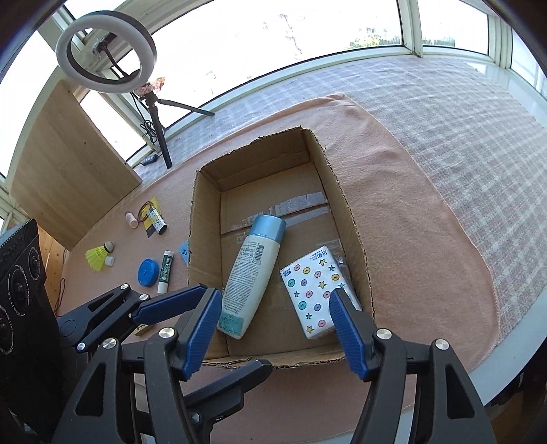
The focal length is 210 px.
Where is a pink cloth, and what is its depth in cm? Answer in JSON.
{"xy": [431, 282], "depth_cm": 16.7}
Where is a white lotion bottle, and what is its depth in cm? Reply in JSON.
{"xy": [255, 261], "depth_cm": 21.6}
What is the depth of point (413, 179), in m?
0.215
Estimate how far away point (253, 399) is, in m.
0.179
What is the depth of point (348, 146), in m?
0.267
